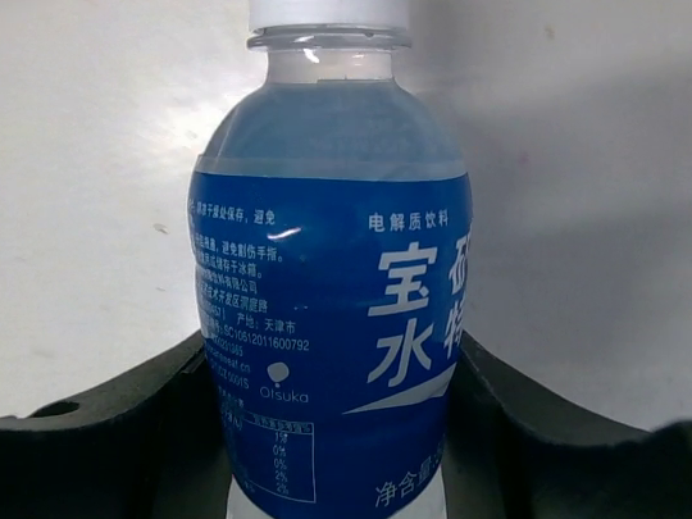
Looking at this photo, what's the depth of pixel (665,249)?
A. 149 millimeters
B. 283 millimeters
A
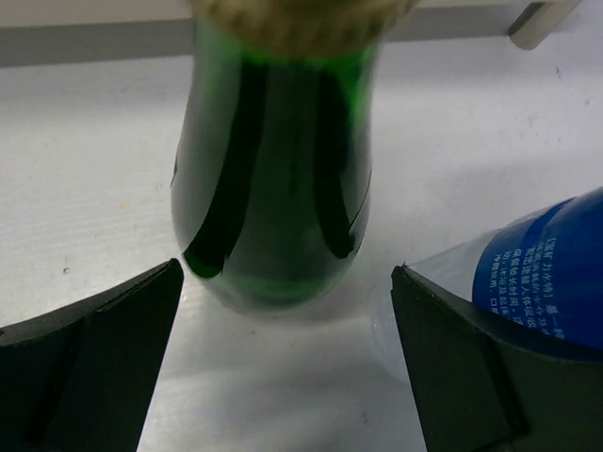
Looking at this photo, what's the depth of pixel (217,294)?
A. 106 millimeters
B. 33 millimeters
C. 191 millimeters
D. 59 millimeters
C
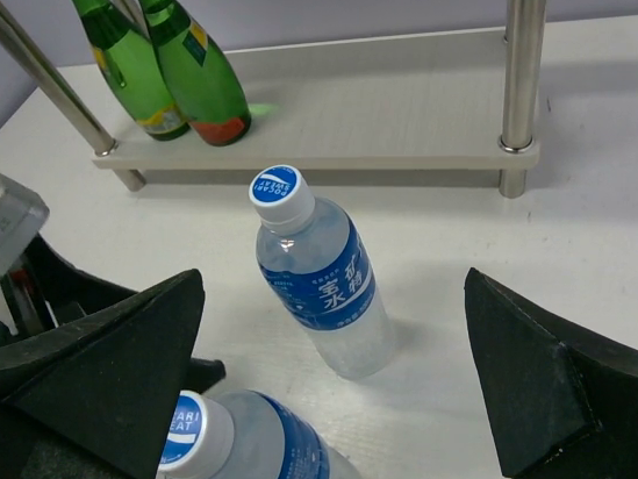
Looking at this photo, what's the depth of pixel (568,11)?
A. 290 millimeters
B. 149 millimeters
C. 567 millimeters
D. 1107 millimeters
C
